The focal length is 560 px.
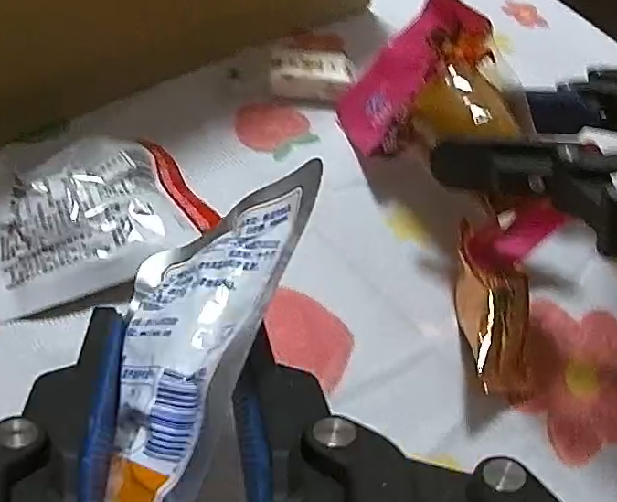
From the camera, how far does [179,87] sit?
0.243 meters

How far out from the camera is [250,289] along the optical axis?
0.342 feet

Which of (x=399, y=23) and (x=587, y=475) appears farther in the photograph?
(x=399, y=23)

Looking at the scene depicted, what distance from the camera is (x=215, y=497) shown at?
0.145 meters

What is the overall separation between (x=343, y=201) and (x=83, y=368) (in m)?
0.142

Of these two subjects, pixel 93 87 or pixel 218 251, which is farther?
pixel 93 87

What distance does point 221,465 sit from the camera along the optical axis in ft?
0.495

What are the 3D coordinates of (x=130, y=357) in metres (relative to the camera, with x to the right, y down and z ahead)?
(-0.033, 0.021, 0.103)

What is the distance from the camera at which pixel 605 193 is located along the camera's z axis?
136 millimetres

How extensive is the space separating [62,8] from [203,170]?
0.272 feet

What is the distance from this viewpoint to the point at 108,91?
22.4cm

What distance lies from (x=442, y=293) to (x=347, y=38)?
159mm

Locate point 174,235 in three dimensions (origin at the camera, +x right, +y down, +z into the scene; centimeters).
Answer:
(-4.4, -0.5, 17.9)

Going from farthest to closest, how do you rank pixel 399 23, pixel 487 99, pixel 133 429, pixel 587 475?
pixel 399 23 → pixel 487 99 → pixel 587 475 → pixel 133 429

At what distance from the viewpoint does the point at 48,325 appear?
165 millimetres

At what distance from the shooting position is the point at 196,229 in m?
0.189

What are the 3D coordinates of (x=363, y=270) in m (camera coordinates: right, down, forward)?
(0.020, 0.007, 0.200)

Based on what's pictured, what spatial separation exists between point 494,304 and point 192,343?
108 mm

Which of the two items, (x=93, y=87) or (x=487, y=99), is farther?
(x=93, y=87)

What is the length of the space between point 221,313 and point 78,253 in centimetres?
8.7

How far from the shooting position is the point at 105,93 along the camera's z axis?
22.3 centimetres

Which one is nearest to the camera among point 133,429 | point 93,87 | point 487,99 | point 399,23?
point 133,429

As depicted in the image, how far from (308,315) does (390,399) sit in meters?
0.039
